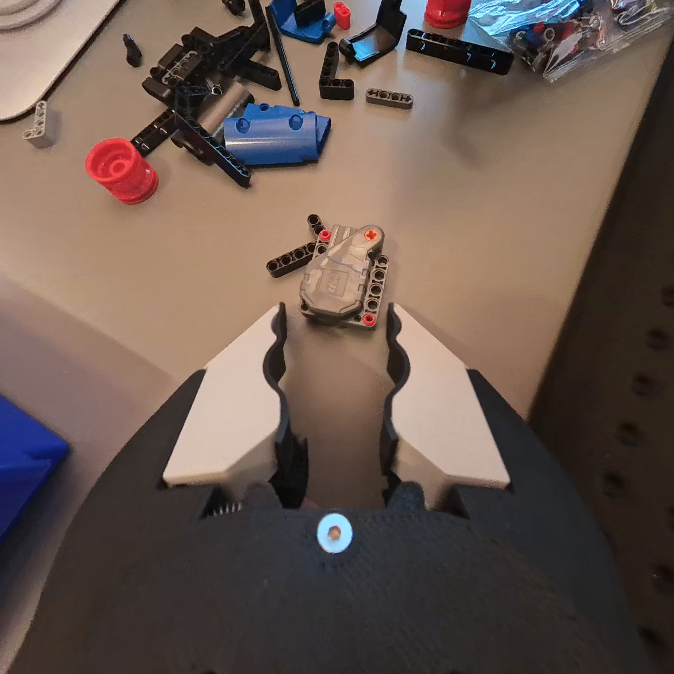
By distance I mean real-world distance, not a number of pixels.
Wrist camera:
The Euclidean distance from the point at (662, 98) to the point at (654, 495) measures 21.4 centimeters.
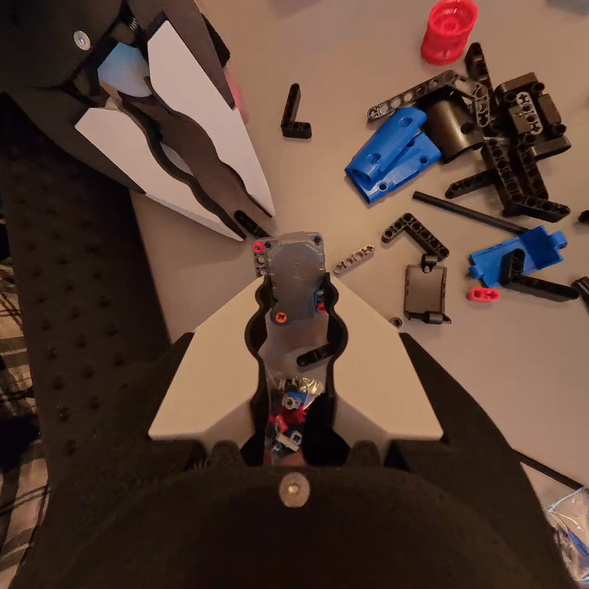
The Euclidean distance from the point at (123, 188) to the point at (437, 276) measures 24.8 centimeters.
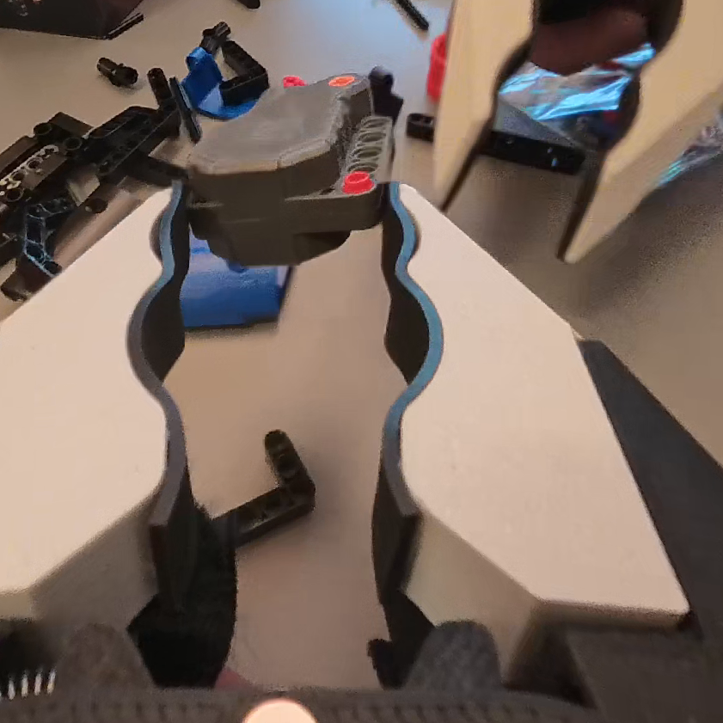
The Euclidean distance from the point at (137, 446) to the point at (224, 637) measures 11.8 centimeters.
